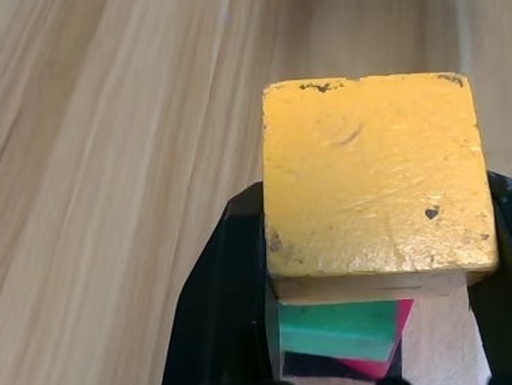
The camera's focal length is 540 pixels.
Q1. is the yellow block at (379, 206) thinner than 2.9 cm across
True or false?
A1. false

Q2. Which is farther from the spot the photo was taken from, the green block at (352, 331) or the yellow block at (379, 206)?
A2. the green block

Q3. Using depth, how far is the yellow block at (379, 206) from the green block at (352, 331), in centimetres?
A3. 6.9 cm

